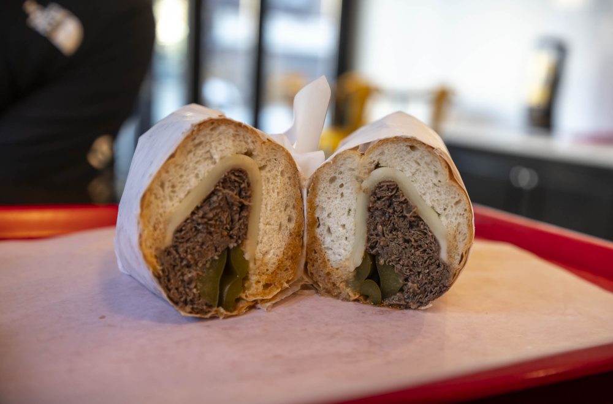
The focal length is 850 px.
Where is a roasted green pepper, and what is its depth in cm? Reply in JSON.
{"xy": [233, 279], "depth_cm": 37.6}
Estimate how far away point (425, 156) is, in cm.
37.8
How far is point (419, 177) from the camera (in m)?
0.381
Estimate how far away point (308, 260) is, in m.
0.404
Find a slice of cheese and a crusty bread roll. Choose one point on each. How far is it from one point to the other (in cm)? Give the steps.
Slice of cheese: pixel (211, 186), depth: about 36.4 cm
Crusty bread roll: pixel (211, 213), depth: about 36.3 cm
Difference in the image plane: about 1.2 cm
Depth difference = 36.4 - 36.3 = 0.1 cm
Straight-line distance = sqrt(difference in the image plane^2 + depth difference^2) = sqrt(1.2^2 + 0.1^2) = 1.2 cm
